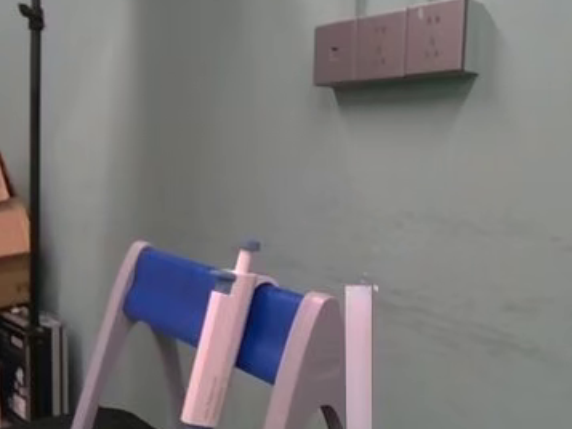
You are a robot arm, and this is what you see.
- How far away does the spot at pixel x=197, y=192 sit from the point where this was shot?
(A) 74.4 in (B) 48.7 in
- B
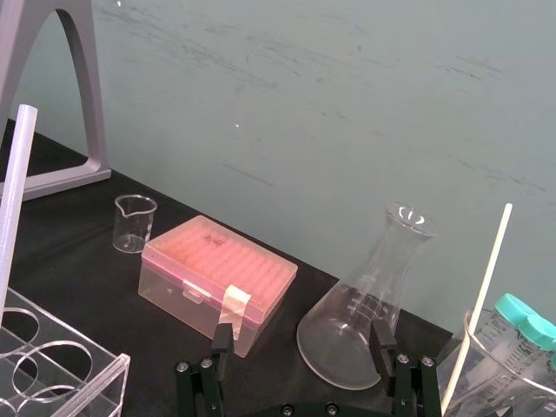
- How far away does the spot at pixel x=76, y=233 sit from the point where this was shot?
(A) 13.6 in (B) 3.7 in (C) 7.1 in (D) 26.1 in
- A
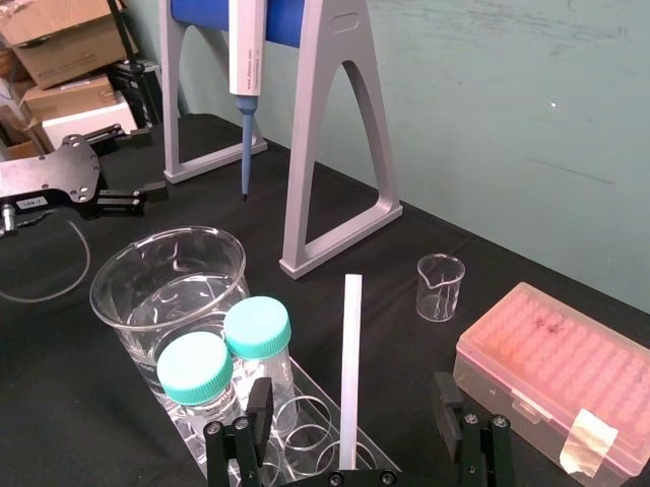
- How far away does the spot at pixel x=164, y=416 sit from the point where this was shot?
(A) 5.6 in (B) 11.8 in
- B
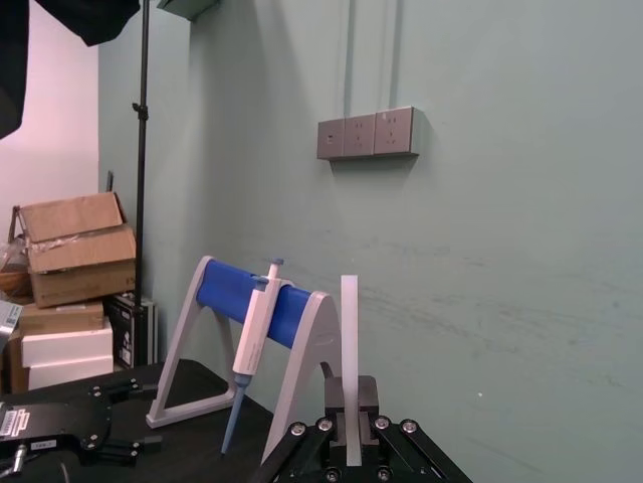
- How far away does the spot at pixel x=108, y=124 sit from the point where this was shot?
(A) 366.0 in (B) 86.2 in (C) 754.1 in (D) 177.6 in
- B
